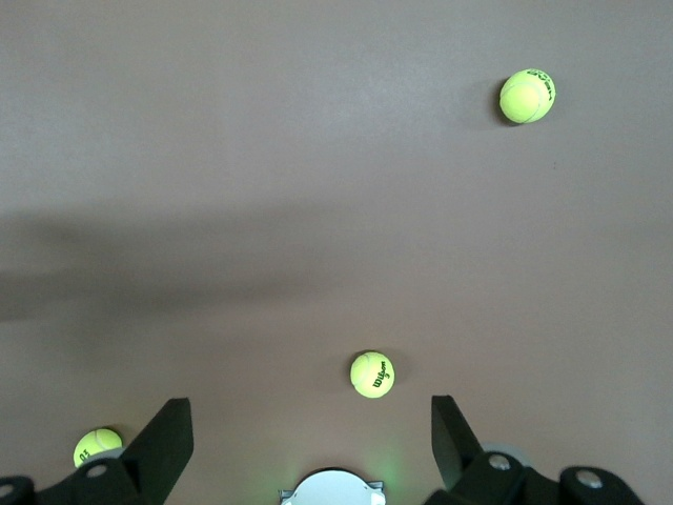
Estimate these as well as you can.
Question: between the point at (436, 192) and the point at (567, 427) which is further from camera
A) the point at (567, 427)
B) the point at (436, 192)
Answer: A

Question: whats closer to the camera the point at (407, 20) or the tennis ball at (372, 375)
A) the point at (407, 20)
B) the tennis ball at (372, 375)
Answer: A

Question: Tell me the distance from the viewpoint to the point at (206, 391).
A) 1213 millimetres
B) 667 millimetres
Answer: B

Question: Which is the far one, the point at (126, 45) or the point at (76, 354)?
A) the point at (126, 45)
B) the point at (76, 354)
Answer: B

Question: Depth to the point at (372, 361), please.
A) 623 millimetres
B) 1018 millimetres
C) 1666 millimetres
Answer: A

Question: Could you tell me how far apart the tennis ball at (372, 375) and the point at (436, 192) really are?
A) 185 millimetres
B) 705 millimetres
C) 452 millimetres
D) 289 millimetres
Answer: D

